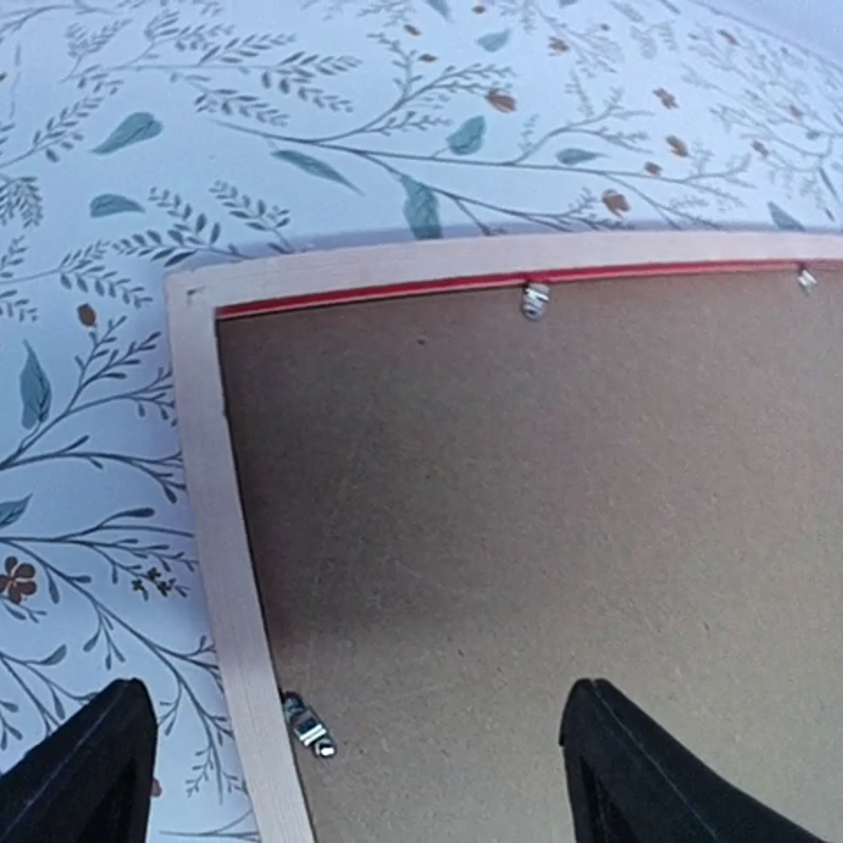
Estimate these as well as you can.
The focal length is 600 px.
Work out where to send the fingers, relative to themselves, to reach the small metal clip at pixel (302,720). (in cm) Reply in plain English. -> I can touch the small metal clip at pixel (302,720) with my fingertips by moving 1.8 centimetres to the left, 7.2 centimetres down and 4.9 centimetres forward.
